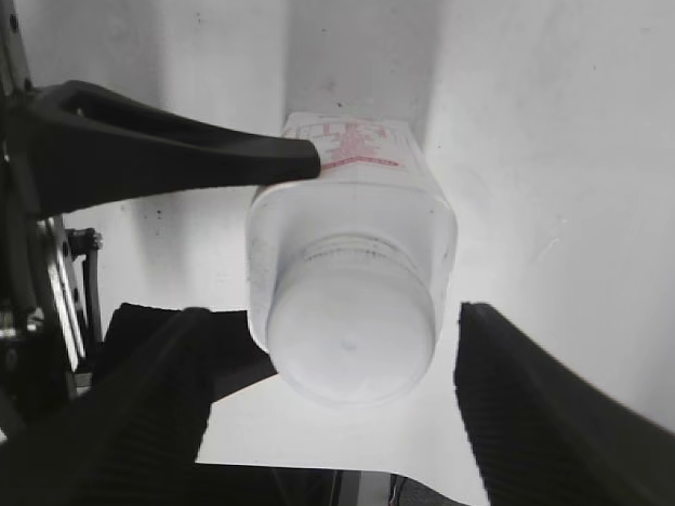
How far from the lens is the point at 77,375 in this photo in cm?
16.1

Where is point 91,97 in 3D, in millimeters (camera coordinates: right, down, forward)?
(-66, -42, 144)

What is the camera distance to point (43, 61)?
21.0 centimetres

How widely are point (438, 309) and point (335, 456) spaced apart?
187mm

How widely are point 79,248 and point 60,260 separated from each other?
30mm

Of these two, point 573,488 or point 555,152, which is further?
point 555,152

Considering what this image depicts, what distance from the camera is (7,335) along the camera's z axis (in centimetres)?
12.4

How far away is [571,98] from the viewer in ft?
0.670

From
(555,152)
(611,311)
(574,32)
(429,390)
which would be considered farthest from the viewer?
(429,390)

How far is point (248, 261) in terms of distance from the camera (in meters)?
0.145

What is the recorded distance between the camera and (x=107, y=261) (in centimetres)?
25.2

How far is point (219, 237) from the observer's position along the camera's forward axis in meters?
0.241

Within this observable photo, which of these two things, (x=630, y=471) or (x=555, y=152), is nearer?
(x=630, y=471)

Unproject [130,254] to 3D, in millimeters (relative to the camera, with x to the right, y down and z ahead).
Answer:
(-96, 1, 248)

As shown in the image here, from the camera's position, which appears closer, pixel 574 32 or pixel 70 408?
pixel 70 408

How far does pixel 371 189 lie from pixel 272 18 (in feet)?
0.327

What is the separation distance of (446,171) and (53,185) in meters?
0.149

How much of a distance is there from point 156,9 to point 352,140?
9.5 cm

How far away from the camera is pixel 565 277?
0.240 m

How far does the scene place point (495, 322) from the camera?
10.7cm

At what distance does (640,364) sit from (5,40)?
28.2cm

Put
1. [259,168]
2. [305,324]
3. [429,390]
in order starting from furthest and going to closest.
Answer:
[429,390], [259,168], [305,324]

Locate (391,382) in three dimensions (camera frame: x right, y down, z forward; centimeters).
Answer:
(1.2, 2.9, 12.3)
